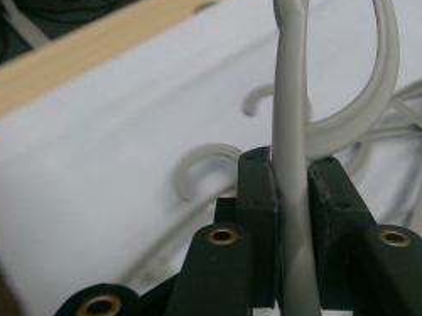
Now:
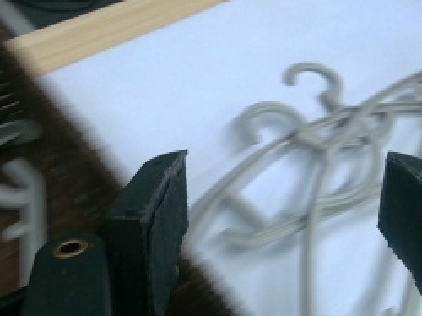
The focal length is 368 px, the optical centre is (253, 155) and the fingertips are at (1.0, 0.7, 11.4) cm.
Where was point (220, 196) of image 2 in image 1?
[144, 269]
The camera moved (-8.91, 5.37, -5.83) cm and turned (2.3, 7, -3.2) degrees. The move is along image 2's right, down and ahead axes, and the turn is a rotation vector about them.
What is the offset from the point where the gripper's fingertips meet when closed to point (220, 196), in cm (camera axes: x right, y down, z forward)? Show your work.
Match in image 1: (144, 269)
Lens distortion: small
With the camera's turn undone = (144, 269) rotated by (-2.3, -7, 3.2) degrees = (84, 283)
Shift in x = 84 − 220 = -136 px
Pixels from centre = 84 − 253 = -169 px
Depth = (focal length × move right − pixels from centre × move ahead) ÷ shift = (368 × (-8.91) − (-169) × (-5.83)) ÷ (-136) = (-3278.88 − 985.27) ÷ (-136) = -4264.15 ÷ (-136) = 31.4 cm
Right of the camera = (x − centre x) × depth ÷ focal length = (220 − 253) × 31.4 ÷ 368 = -2.8 cm
Down from the camera = (y − centre y) × depth ÷ focal length = (196 − 155) × 31.4 ÷ 368 = 3.5 cm
Offset = (right, down, depth) − fingertips = (-2.8, 3.5, 31.4) − (1.0, 0.7, 11.4) = (-3.8, 2.8, 20.0) cm
If I closed now, would that point be between the fingertips? no
